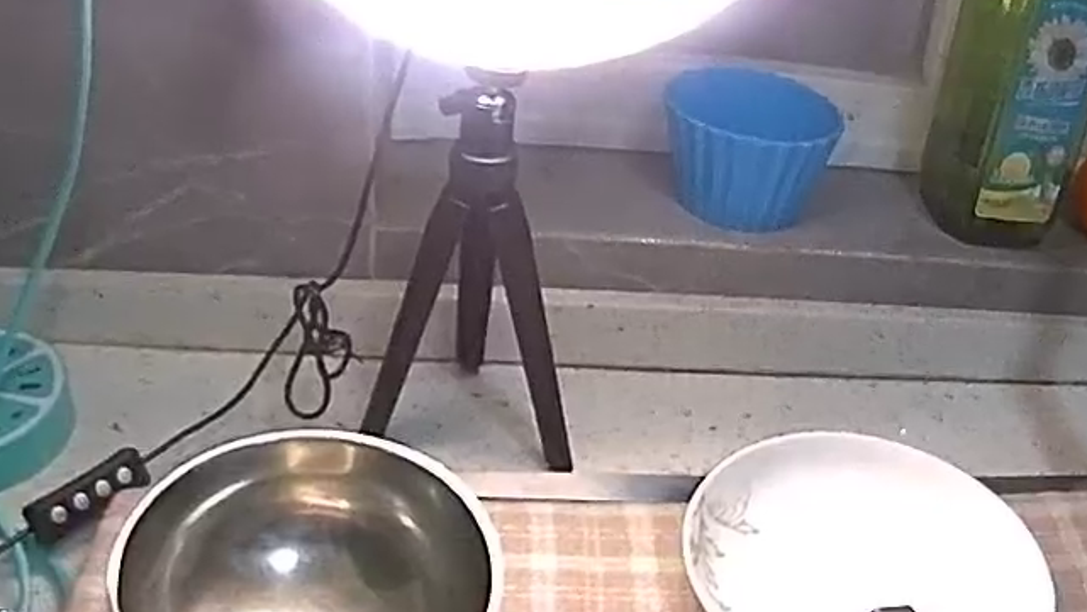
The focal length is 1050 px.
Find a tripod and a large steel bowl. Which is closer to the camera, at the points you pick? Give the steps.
Tripod: pixel (475, 219), depth: about 49.7 cm
Large steel bowl: pixel (306, 587), depth: about 41.1 cm
Compare the depths: 41.1 < 49.7
Closer: large steel bowl
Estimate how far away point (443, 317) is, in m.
0.62
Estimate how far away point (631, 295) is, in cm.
62.2
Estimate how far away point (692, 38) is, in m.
0.67
